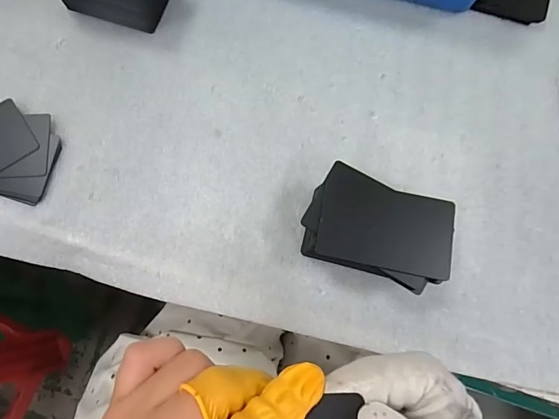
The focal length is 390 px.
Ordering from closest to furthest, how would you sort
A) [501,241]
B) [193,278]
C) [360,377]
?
[360,377] < [193,278] < [501,241]

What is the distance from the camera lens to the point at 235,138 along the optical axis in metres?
0.315

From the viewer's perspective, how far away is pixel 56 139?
293mm

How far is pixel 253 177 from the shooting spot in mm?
308

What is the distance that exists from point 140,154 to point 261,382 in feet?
0.695

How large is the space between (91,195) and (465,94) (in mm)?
313

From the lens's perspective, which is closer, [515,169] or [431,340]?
[431,340]

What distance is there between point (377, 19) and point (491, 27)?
0.097 metres

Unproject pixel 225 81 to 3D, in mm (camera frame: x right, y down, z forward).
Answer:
(-48, -108, 328)

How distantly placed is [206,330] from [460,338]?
0.244m

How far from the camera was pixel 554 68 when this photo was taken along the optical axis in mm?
364

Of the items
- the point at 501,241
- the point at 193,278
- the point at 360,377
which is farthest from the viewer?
the point at 501,241

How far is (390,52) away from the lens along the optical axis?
352 mm

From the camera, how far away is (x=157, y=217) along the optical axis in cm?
29.4

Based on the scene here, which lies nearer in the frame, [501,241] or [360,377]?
[360,377]

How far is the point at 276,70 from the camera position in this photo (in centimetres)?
33.5

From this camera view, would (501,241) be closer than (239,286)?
No

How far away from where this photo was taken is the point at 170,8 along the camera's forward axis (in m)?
0.339

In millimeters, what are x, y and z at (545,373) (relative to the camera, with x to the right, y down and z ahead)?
(177, 112, 299)

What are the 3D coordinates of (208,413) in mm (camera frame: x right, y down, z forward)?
(-26, 73, 139)

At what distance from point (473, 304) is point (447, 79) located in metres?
0.183

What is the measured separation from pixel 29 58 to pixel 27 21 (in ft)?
0.128

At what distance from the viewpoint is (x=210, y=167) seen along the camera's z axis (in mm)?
307
